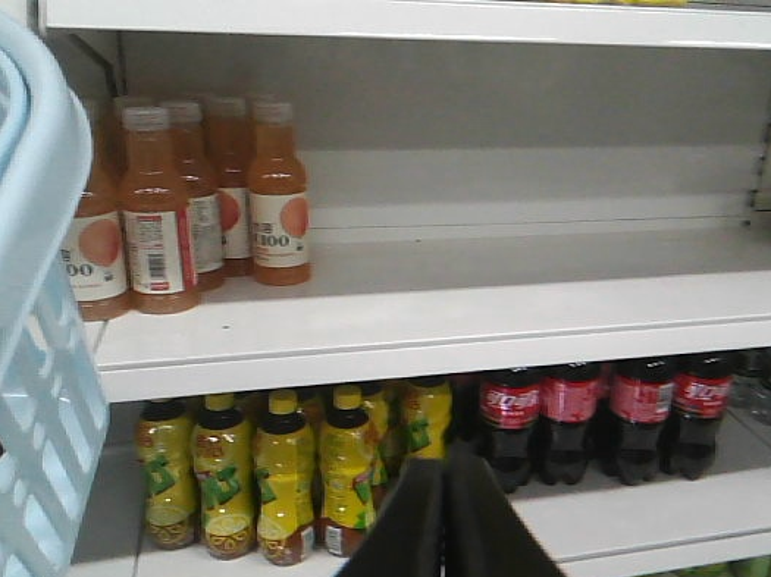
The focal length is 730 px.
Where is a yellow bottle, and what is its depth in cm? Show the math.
Location: (225, 432)
Edges: (197, 477), (251, 475)
Span in the image = sqrt((251 - 197)^2 + (477 - 475)^2) = 54 px
True span ≈ 5.7 cm
Distance = focal length * true span / span in the image = 730 * 5.7 / 54 = 77.1 cm
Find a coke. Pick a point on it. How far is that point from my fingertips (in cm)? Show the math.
Where the fingertips would meet: pixel (440, 511), depth ≈ 12.0 cm
Coke: pixel (704, 380), depth ≈ 95.1 cm
Forward = object depth - fingertip depth = 95.1 - 12.0 = 83.1 cm
Right of the fingertips ≈ 34.5 cm
Down from the fingertips ≈ 3.6 cm
Total distance = sqrt(forward^2 + right^2 + down^2) = sqrt(83.1^2 + 34.5^2 + 3.6^2) = 90.0 cm
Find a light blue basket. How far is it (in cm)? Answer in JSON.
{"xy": [41, 411], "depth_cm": 20.4}
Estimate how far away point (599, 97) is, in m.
0.995
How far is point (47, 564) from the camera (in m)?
0.204
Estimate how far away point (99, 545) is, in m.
0.851
